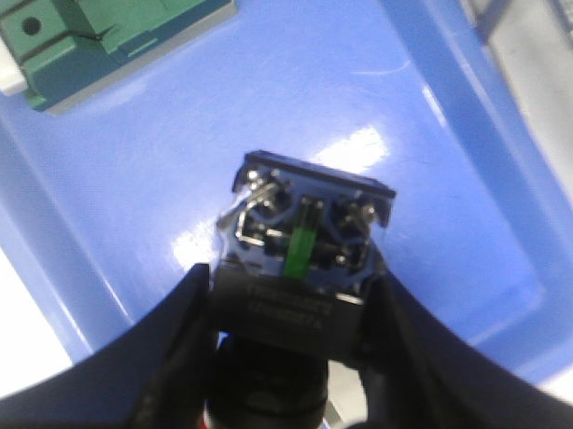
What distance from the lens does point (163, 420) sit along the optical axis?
0.072 meters

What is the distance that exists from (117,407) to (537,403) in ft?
0.189

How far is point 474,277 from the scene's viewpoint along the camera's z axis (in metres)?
0.264

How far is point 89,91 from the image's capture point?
256 millimetres

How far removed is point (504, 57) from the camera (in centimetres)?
25.7

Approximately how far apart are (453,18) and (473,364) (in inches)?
7.82

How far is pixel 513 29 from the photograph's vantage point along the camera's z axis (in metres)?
0.256

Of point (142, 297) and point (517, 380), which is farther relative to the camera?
point (142, 297)

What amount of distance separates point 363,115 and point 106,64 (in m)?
0.141

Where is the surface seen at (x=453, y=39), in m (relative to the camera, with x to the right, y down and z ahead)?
(0.083, -0.087, 0.225)

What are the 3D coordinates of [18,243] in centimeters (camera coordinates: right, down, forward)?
(-14.1, 1.5, 24.4)

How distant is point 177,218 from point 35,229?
0.075m

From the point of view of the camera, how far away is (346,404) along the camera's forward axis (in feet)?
0.787

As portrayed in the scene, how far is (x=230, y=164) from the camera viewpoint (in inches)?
10.38

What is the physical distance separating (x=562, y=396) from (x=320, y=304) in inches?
9.36

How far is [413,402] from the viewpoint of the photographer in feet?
0.258

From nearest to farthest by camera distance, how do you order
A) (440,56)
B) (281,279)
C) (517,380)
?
(517,380) < (281,279) < (440,56)

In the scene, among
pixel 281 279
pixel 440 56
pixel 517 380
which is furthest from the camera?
pixel 440 56

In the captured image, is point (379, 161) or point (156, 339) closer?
point (156, 339)

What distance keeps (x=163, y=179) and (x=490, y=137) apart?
0.588ft

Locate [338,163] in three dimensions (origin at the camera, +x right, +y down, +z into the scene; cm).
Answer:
(2.9, -2.9, 25.8)

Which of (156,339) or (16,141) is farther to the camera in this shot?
(16,141)

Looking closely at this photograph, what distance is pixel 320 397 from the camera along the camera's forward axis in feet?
0.376
